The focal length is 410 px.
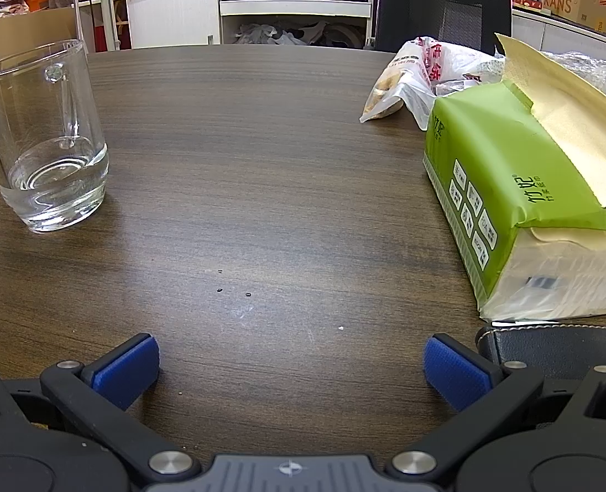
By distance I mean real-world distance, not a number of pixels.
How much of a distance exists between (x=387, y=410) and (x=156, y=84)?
0.419 m

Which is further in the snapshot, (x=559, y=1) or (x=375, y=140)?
(x=559, y=1)

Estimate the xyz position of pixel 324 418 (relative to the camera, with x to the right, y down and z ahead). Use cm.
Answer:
(0.8, 6.0, 13.5)

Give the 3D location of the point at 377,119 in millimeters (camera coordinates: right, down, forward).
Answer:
(63, -108, 337)

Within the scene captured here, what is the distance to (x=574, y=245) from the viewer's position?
0.140 meters

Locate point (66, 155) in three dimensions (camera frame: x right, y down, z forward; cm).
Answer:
(-12.6, -4.9, 19.1)

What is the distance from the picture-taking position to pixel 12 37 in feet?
3.834

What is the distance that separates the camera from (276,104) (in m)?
0.361

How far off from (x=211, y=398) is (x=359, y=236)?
0.113 meters

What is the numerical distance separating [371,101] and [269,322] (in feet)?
0.759

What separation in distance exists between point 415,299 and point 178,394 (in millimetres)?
108

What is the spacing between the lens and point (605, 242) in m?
0.139

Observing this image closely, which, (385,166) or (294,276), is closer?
(294,276)

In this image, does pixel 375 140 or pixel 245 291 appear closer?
pixel 245 291

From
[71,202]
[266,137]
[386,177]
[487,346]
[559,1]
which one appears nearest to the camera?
[487,346]

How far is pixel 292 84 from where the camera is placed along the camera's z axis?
1.343 ft

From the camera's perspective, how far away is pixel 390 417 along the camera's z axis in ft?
0.442

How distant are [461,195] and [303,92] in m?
0.246

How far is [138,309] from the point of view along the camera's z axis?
170 mm

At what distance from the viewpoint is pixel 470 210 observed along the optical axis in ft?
0.596

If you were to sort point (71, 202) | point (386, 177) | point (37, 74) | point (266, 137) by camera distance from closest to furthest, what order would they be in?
point (37, 74) < point (71, 202) < point (386, 177) < point (266, 137)

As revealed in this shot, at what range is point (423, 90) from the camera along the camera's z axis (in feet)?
0.956

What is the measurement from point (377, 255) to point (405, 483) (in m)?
0.154
